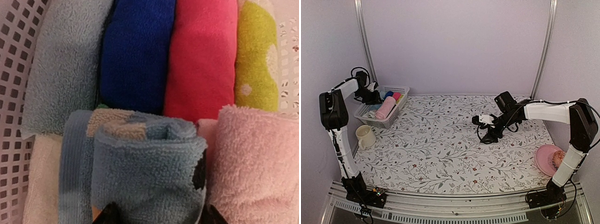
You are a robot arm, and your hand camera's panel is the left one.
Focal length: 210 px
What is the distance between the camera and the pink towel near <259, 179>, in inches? Along the camera's viewing axis, the pink towel near <259, 179> is 3.6 in out.
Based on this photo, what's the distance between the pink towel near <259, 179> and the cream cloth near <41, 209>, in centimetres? Going straight from the pink towel near <259, 179> to the cream cloth near <41, 209> covers 15.2 cm.
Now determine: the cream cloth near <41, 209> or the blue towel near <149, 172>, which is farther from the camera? Comparing how far the cream cloth near <41, 209> and the blue towel near <149, 172> are from the camera, the farther is the cream cloth.
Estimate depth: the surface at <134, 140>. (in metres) In this image, the depth of the surface at <134, 140> is roughly 0.089 m.
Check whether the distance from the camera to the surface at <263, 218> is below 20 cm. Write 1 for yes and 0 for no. 1
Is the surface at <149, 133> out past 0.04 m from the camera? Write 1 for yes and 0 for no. 1
